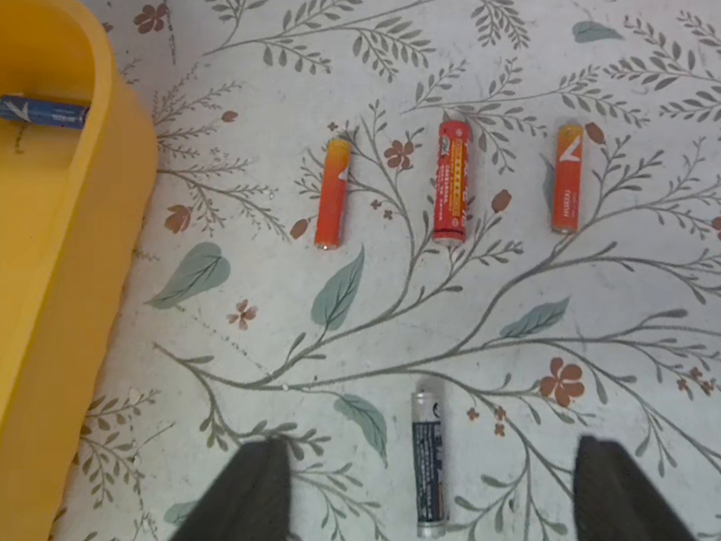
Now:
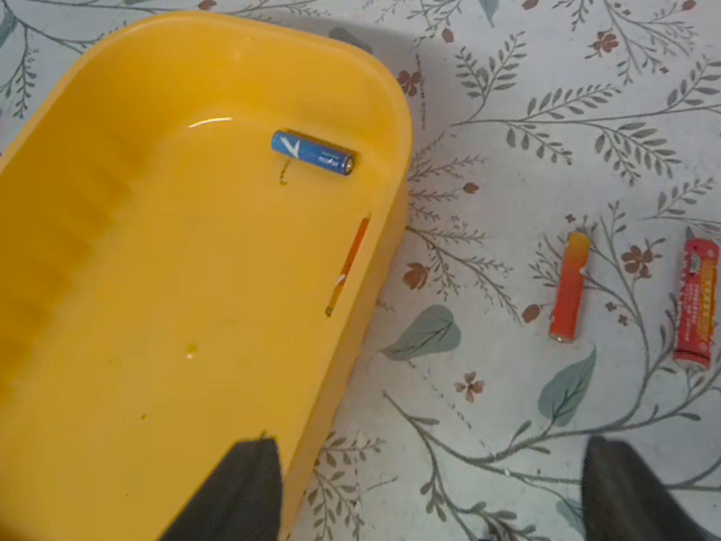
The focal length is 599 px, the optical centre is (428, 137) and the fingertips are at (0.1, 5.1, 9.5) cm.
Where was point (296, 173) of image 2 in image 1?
[32, 138]
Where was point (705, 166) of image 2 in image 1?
[458, 49]
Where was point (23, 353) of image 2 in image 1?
out of view
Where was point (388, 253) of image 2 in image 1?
[138, 202]
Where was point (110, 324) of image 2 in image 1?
out of view
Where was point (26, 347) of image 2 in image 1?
out of view
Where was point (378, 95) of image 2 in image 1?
[83, 38]
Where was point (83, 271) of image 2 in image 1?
out of view
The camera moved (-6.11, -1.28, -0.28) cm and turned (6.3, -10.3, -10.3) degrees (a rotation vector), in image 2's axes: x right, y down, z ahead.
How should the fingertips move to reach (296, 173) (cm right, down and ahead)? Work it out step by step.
Match in image 1: (32, 138)
Lens distortion: small
Without the rotation = (32, 138) rotated by (-6.3, 10.3, 10.3) degrees = (171, 145)
Parallax in x = 171 - 296 = -125 px
Pixels from centre = 171 - 428 = -257 px
Depth = (focal length * move right - pixels from centre * move ahead) / parallax = (599 * (-6.11) - (-257) * (-0.28)) / (-125) = (-3659.89 - 71.96) / (-125) = -3731.85 / (-125) = 29.9 cm
Right of the camera = (x - centre x) * depth / focal length = (296 - 428) * 29.9 / 599 = -6.6 cm
Down from the camera = (y - centre y) * depth / focal length = (173 - 137) * 29.9 / 599 = 1.8 cm
From the fingertips = (right, down, depth) - fingertips = (-6.6, 1.8, 29.9) - (0.1, 5.1, 9.5) = (-6.7, -3.3, 20.4) cm
Between the fingers? no
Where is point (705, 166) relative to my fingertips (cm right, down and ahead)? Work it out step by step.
Match in image 1: (458, 49)
Lens distortion: small
Without the rotation = (458, 49) rotated by (-6.3, 10.3, 10.3) degrees = (577, 130)
Parallax in x = 577 - 705 = -128 px
Pixels from centre = 577 - 428 = 149 px
Depth = (focal length * move right - pixels from centre * move ahead) / parallax = (599 * (-6.11) - 149 * (-0.28)) / (-128) = (-3659.89 - (-41.72)) / (-128) = -3618.17 / (-128) = 28.3 cm
Right of the camera = (x - centre x) * depth / focal length = (705 - 428) * 28.3 / 599 = 13.1 cm
Down from the camera = (y - centre y) * depth / focal length = (166 - 137) * 28.3 / 599 = 1.4 cm
From the fingertips = (right, down, depth) - fingertips = (13.1, 1.4, 28.3) - (0.1, 5.1, 9.5) = (13.0, -3.7, 18.8) cm
Between the fingers? no
